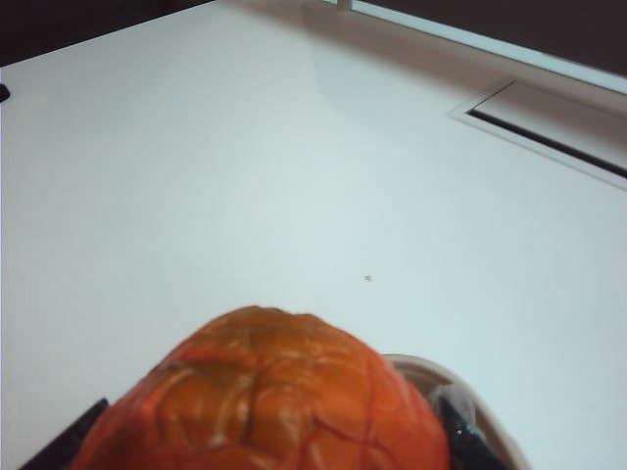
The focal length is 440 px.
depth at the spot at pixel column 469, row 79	0.498 metres
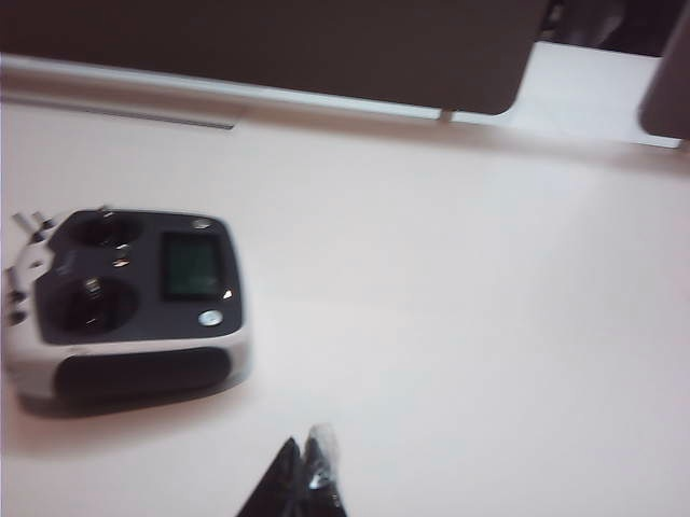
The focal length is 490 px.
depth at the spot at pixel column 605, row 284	0.489 metres
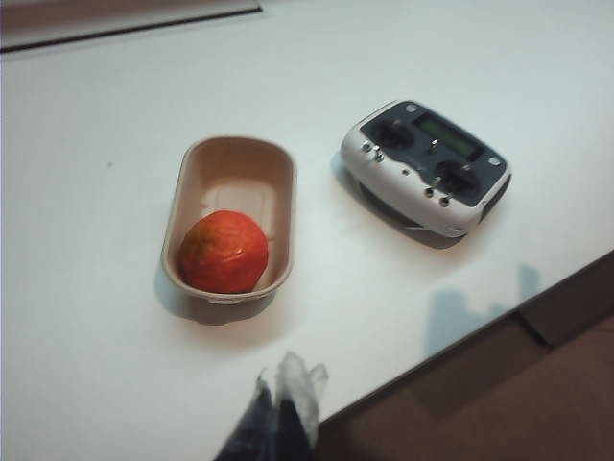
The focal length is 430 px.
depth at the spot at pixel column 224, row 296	0.356 metres
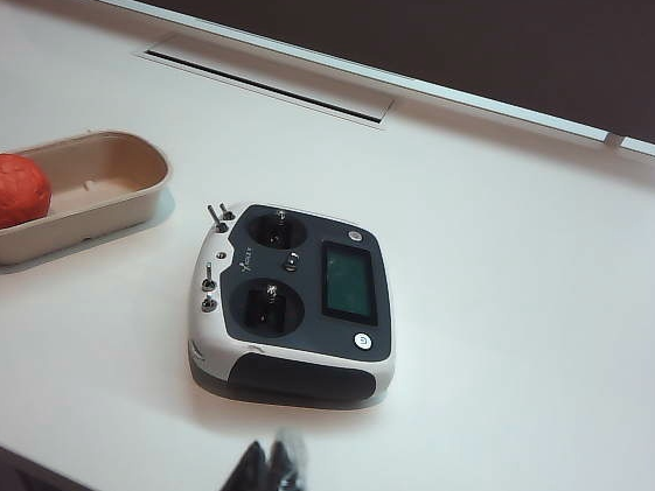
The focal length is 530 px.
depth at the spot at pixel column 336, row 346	0.368 metres
